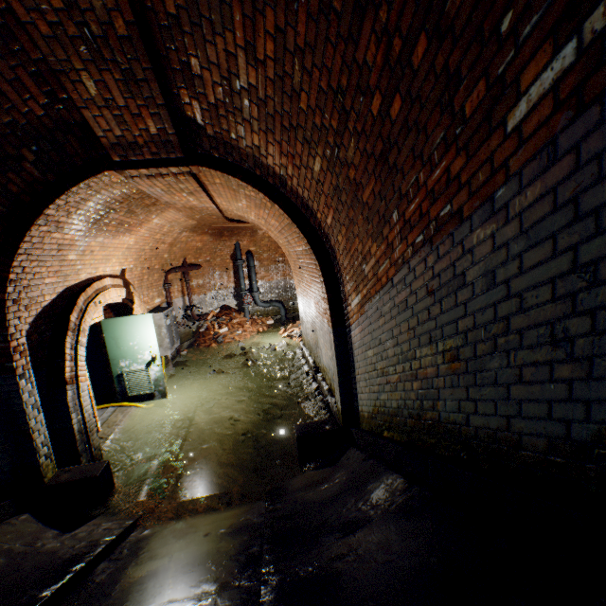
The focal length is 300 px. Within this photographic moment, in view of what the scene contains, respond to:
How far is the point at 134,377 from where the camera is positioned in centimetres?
712

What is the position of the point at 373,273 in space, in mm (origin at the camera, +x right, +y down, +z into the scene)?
(723, -306, 3105)

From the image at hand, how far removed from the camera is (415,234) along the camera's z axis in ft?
7.33

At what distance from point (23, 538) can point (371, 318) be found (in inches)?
178

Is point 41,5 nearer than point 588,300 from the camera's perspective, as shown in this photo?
No

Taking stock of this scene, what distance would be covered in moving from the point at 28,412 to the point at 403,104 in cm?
540

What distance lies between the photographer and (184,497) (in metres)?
4.78

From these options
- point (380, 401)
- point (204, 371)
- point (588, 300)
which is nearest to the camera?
point (588, 300)

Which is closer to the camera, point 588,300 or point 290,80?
point 588,300

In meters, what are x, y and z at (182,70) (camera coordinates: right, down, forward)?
(-1.13, -2.17, 2.83)

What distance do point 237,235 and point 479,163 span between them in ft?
37.7

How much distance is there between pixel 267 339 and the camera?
11.9m

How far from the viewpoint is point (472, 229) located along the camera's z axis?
1680mm

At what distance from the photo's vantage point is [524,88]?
1.25 meters

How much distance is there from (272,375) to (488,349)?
729cm

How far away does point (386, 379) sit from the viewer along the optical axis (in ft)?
10.6

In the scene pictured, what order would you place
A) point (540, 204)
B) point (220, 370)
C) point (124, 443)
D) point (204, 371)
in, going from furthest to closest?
point (204, 371), point (220, 370), point (124, 443), point (540, 204)

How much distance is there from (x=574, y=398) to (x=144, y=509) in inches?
199

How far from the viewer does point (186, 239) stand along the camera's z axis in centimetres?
1038

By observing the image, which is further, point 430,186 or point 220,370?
point 220,370

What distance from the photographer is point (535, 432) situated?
147 cm

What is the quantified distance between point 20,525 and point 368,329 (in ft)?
15.2

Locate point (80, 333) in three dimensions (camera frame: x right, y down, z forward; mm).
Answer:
(-3729, 515, 5066)
